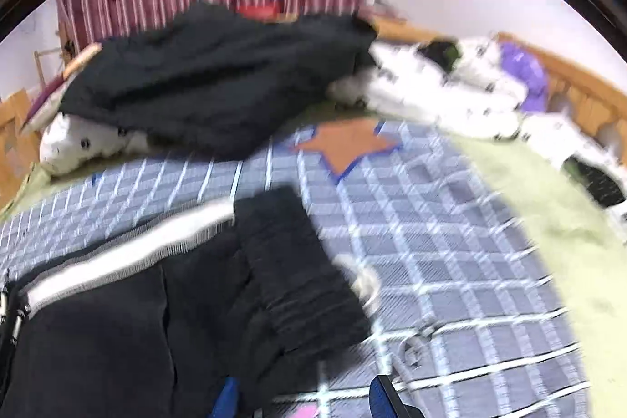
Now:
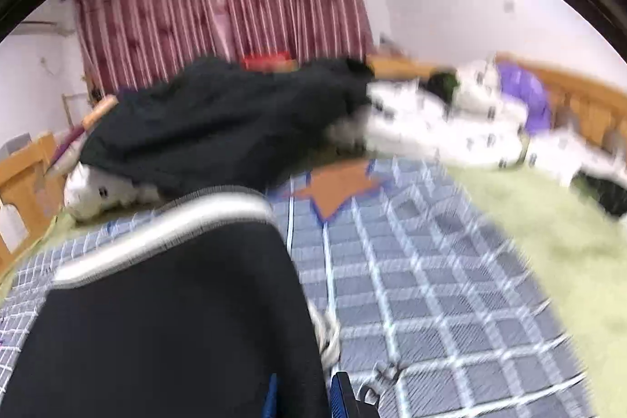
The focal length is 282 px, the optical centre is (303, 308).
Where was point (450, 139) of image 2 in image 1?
[449, 107]
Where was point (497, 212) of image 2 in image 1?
[501, 187]
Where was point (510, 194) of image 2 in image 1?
[508, 169]
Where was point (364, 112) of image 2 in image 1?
[368, 72]
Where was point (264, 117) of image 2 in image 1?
[275, 67]
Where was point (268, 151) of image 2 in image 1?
[277, 102]
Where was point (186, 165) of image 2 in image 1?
[186, 112]
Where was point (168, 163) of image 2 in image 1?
[165, 110]
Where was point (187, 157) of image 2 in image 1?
[188, 103]
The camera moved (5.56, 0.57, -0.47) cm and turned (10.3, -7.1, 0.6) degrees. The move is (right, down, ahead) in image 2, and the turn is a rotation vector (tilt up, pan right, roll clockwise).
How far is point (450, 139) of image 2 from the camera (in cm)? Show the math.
In image 1: (449, 107)
Lens distortion: too large to triangulate
Depth by eye ≈ 48.9 cm
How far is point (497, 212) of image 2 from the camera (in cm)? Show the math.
In image 1: (501, 187)
Lens distortion: too large to triangulate
Depth by eye ≈ 31.6 cm
